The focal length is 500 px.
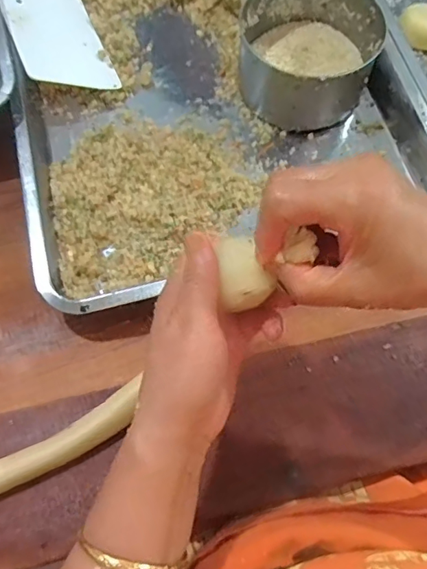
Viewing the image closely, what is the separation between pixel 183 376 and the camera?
0.895 ft

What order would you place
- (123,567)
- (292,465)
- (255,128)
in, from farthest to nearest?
(255,128)
(292,465)
(123,567)

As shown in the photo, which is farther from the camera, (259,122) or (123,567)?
(259,122)

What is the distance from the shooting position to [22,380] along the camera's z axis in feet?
1.41

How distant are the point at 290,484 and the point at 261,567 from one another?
0.266 ft

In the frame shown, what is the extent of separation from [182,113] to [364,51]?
8.07 inches

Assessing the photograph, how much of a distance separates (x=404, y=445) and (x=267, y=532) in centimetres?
14.8

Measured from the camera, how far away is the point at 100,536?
269mm

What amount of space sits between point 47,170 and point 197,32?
0.25 metres

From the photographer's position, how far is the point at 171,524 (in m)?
0.28

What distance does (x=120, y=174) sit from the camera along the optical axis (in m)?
0.49

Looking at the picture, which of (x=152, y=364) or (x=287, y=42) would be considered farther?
(x=287, y=42)

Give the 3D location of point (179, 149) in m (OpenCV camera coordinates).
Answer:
(-0.035, -0.137, 0.505)

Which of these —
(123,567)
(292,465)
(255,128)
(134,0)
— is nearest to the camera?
(123,567)

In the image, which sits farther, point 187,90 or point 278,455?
point 187,90

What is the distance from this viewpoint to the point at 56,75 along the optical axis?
0.50 meters

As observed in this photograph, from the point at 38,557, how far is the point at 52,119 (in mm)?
409

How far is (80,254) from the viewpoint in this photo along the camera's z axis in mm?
453

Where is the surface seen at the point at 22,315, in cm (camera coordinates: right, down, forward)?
(-17.4, 2.8, 45.0)

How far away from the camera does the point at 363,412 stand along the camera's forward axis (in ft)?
1.44

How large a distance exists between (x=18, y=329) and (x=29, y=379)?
0.05 m

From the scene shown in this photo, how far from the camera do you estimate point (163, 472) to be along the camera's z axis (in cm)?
26.6

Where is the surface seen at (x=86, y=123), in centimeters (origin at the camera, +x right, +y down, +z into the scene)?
(-13.4, -17.1, 52.3)
